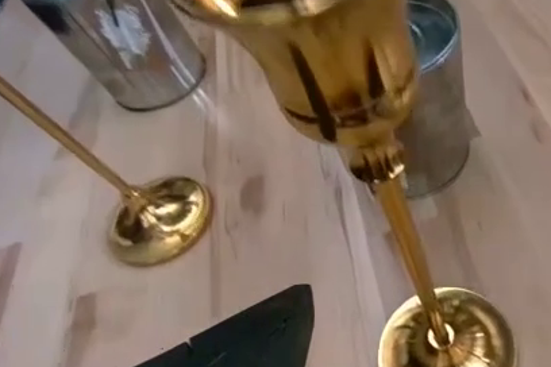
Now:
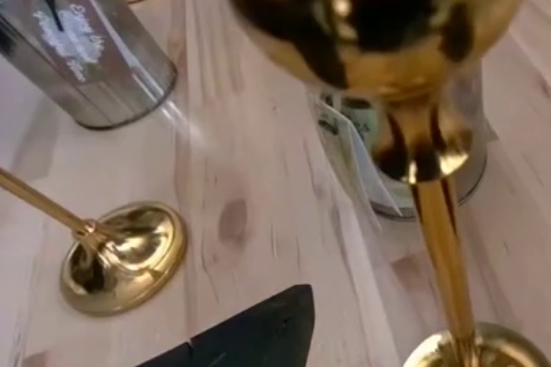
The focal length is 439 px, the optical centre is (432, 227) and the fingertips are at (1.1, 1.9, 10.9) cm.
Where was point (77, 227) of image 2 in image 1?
[125, 191]
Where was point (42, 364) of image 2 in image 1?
[93, 303]
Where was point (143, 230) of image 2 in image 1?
[178, 197]
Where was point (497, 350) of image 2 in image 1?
[467, 311]
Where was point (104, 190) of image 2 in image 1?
[144, 163]
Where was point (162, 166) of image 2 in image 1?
[193, 146]
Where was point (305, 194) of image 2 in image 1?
[314, 175]
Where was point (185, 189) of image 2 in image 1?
[212, 166]
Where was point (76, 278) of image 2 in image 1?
[121, 232]
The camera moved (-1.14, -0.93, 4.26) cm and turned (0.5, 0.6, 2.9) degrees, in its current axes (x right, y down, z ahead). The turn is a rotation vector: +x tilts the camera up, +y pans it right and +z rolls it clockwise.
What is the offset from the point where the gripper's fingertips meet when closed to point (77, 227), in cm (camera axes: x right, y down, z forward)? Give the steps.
Match in image 1: (125, 191)
Lens distortion: small
With the camera's turn undone = (125, 191) rotated by (-0.5, -0.6, -2.9) degrees = (117, 210)
Shift in x = 117 − 77 = 40 px
Pixels from centre = 117 − 432 = -315 px
Depth = (focal length × move right − pixels from centre × move ahead) / shift = (439 × (-1.14) − (-315) × 4.26) / 40 = (-500.46 − (-1341.9)) / 40 = 841.44 / 40 = 21.0 cm
Right of the camera ≈ -17.2 cm
Down from the camera ≈ 0.0 cm
From the fingertips = (right, down, depth) − fingertips = (-17.2, 0.0, 21.0) − (1.1, 1.9, 10.9) = (-18.3, -1.9, 10.1) cm
Between the fingers? no
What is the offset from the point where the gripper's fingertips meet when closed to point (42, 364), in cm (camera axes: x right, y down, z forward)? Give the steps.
Match in image 1: (93, 303)
Lens distortion: small
With the camera's turn undone = (93, 303) rotated by (-0.5, -0.6, -2.9) degrees = (89, 325)
Shift in x = 89 − 42 = 47 px
Pixels from centre = 89 − 432 = -343 px
Depth = (focal length × move right − pixels from centre × move ahead) / shift = (439 × (-1.14) − (-343) × 4.26) / 47 = (-500.46 − (-1461.18)) / 47 = 960.72 / 47 = 20.4 cm
Right of the camera ≈ -18.4 cm
Down from the camera ≈ 6.5 cm
From the fingertips = (right, down, depth) − fingertips = (-18.4, 6.5, 20.4) − (1.1, 1.9, 10.9) = (-19.5, 4.6, 9.5) cm
Between the fingers? no
